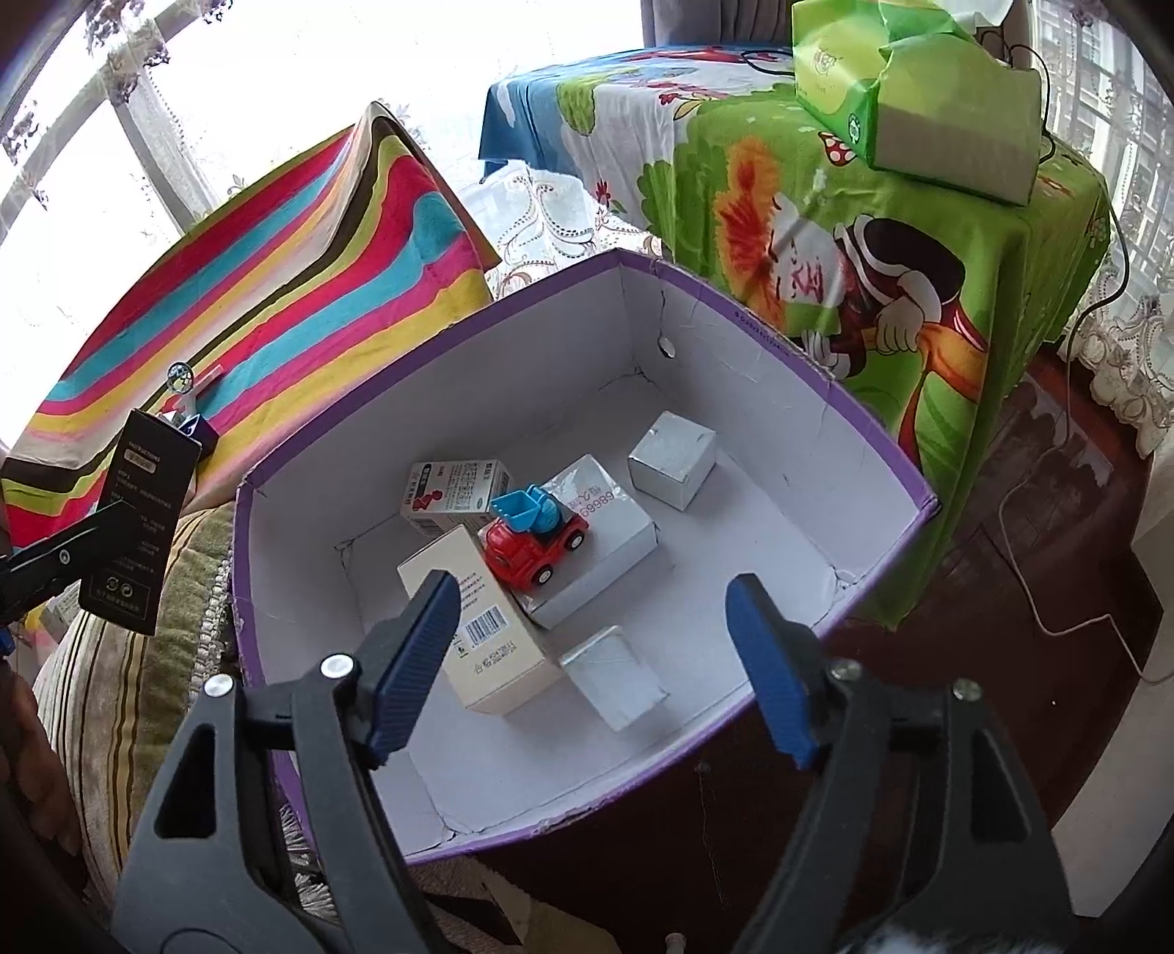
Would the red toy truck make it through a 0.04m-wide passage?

No.

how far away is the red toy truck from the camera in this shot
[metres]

0.227m.

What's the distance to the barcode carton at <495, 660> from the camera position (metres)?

0.204m.

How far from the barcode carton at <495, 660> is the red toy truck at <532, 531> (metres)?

0.069m.

